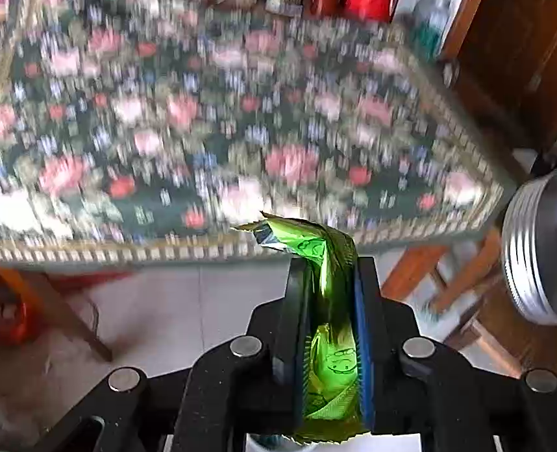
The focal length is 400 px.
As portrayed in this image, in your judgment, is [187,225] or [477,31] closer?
[187,225]

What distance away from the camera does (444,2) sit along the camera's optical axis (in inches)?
35.67

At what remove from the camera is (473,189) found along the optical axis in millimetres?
444

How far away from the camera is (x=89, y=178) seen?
394 millimetres

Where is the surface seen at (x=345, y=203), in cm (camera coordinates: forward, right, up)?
(41.5, 7.0, 2.4)

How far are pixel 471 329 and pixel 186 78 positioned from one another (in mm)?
653

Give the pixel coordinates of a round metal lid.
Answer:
[548,246]

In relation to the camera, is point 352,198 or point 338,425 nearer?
point 338,425

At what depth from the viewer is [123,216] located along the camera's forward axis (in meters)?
0.385

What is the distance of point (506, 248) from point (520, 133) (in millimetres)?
2007

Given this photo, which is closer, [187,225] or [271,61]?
[187,225]

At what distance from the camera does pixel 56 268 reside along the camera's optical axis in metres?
0.452

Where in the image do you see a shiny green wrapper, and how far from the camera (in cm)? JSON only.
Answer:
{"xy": [328, 304], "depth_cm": 10.5}

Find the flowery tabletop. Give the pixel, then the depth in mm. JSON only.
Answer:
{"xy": [204, 116], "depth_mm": 467}

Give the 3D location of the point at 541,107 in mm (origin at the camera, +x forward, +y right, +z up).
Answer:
(1572, 1270, 547)

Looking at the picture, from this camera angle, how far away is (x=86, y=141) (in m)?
0.422

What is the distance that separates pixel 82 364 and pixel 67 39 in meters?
0.801

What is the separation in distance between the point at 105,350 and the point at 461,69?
2.171 meters

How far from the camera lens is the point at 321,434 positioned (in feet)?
0.348

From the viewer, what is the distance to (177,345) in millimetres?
1011
